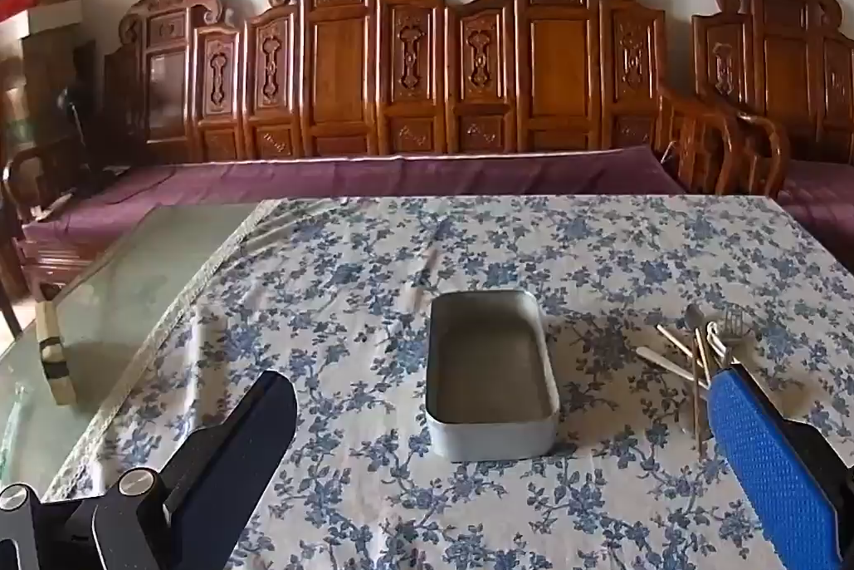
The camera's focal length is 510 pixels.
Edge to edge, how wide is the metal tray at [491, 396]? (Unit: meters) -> ~0.137 meters
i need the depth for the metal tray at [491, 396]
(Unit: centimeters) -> ~51.5 centimeters
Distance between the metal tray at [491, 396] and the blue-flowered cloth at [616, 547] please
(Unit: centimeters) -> ~21.2 centimeters
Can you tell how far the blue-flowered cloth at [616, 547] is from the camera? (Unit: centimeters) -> ~34.9 centimeters
